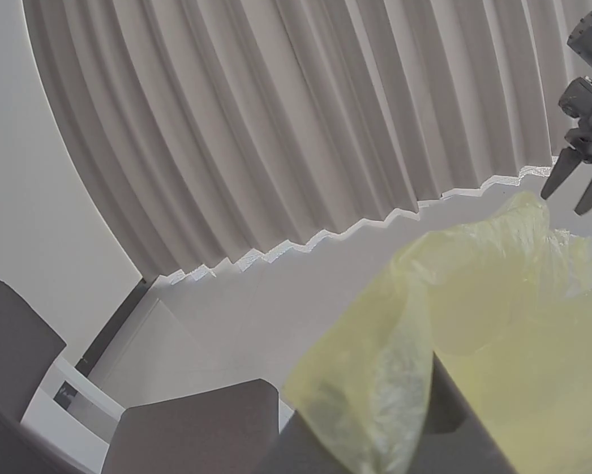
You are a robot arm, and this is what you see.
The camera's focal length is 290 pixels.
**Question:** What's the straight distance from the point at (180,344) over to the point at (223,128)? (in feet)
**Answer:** about 3.5 feet

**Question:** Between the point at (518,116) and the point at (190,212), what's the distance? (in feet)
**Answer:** about 6.1 feet

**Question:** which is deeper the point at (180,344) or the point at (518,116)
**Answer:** the point at (180,344)

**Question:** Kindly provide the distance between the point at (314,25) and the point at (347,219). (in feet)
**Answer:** about 3.2 feet

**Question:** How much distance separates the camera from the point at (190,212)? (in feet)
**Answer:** about 5.7 feet

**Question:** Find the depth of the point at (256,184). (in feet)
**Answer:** about 5.2 feet

